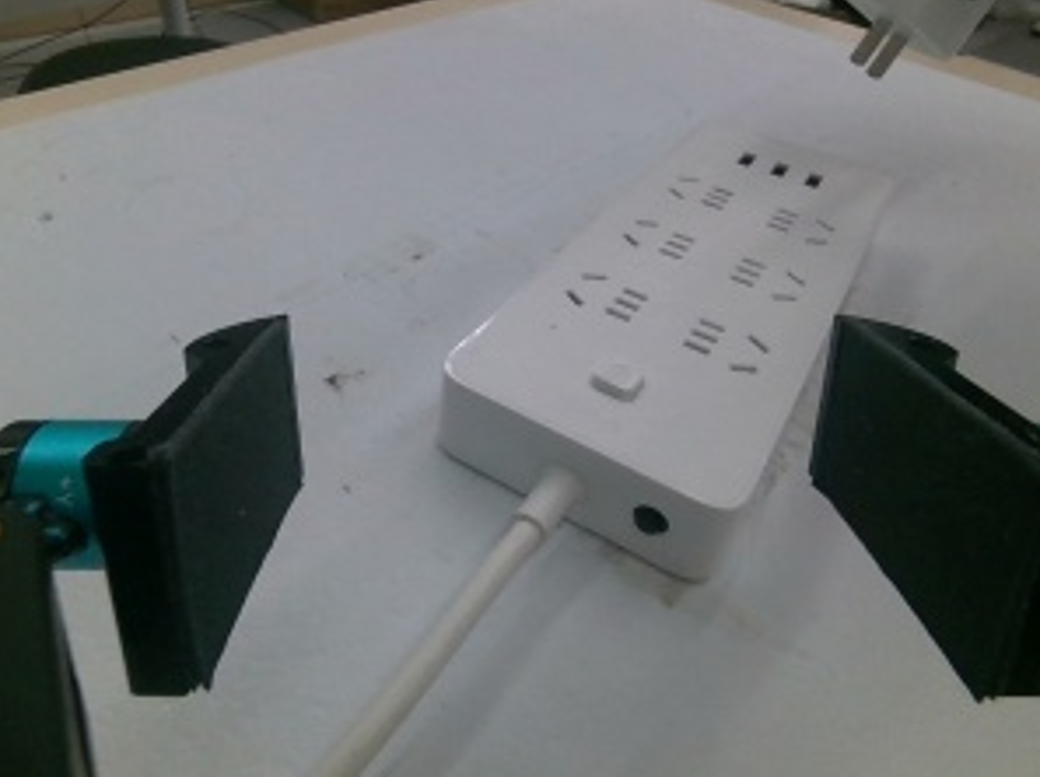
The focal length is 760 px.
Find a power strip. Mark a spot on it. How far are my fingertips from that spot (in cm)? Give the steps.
Where the fingertips would meet: pixel (555, 407), depth ≈ 11.4 cm
Power strip: pixel (628, 379), depth ≈ 20.3 cm
Forward = object depth − fingertip depth = 20.3 − 11.4 = 8.9 cm
Right of the fingertips ≈ 2.7 cm
Down from the fingertips ≈ -0.1 cm
Total distance = √(forward² + right² + down²) = √(8.9² + 2.7² + (-0.1)²) = 9.3 cm
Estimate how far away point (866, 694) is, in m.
0.175
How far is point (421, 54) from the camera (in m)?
0.468
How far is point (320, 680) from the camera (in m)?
0.169
